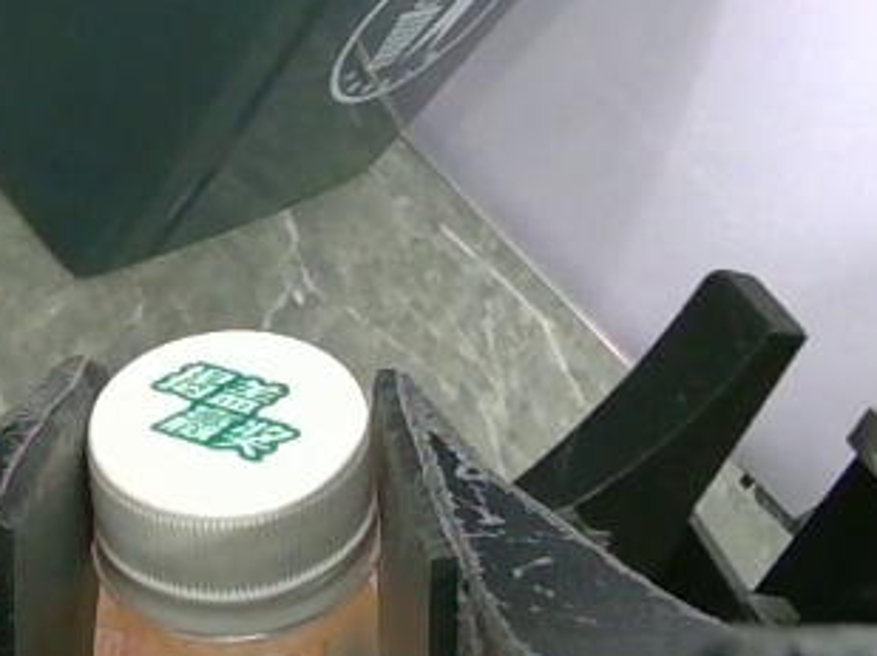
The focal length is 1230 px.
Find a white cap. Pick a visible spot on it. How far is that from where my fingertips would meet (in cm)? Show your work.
Where the fingertips would meet: at (247, 393), depth ≈ 14.9 cm
White cap: at (228, 418), depth ≈ 12.7 cm
Forward = object depth - fingertip depth = 12.7 - 14.9 = -2.2 cm
Right of the fingertips ≈ -0.1 cm
Down from the fingertips ≈ 0.0 cm
Distance = √(forward² + right² + down²) = √((-2.2)² + (-0.1)² + 0.0²) = 2.2 cm
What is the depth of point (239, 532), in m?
0.118
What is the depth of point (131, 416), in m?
0.128
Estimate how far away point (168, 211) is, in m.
0.618
